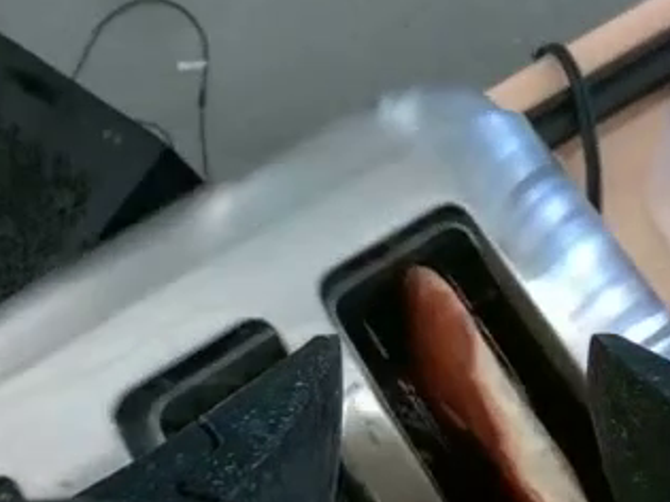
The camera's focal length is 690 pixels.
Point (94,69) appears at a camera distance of 1315 mm.
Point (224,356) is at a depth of 143 mm.
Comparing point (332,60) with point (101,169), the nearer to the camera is point (101,169).
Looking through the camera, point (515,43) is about 1197 mm away.
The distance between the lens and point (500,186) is 149 mm.
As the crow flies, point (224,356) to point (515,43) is 1176 mm.
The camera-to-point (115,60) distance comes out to 1312 mm.
